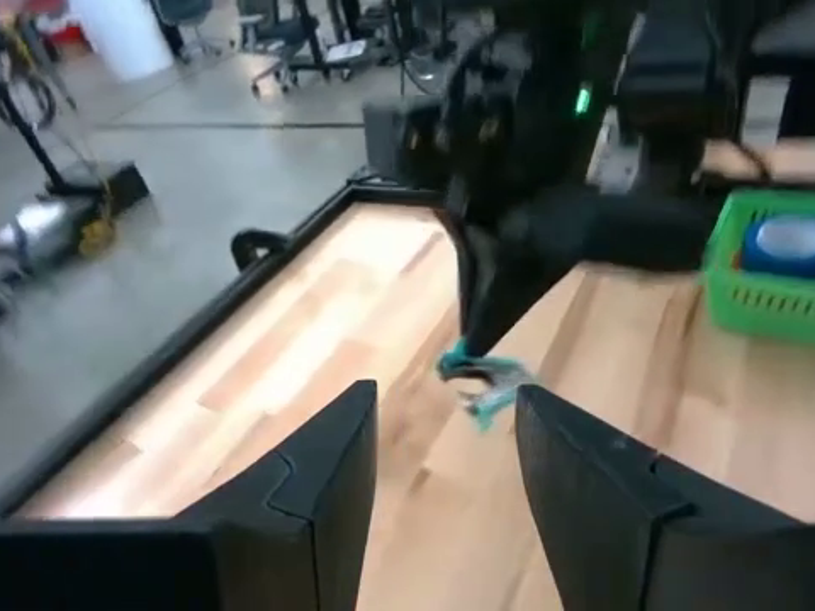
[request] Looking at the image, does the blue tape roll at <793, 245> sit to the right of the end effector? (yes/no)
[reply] Yes
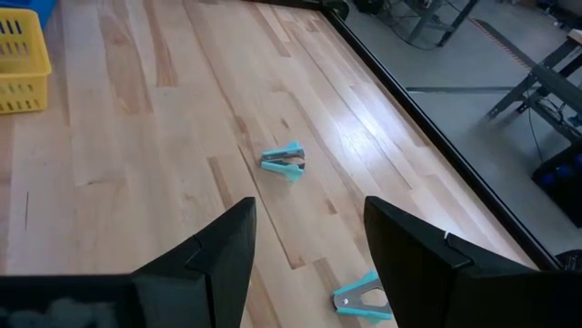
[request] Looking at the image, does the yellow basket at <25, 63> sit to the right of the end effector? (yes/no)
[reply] No
